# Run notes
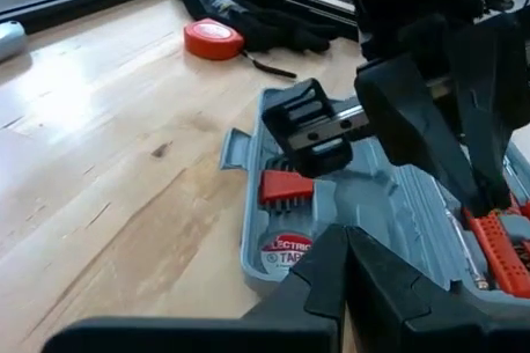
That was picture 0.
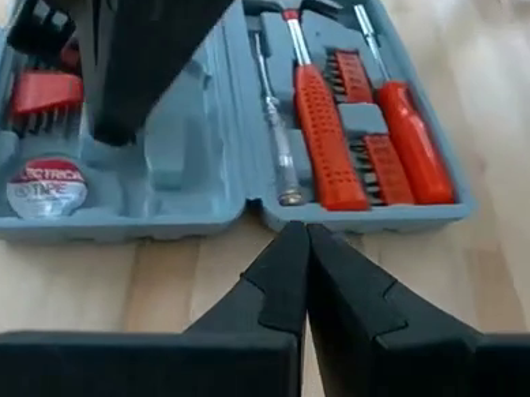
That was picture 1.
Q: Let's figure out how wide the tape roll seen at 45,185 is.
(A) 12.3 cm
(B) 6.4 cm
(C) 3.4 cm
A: (C)
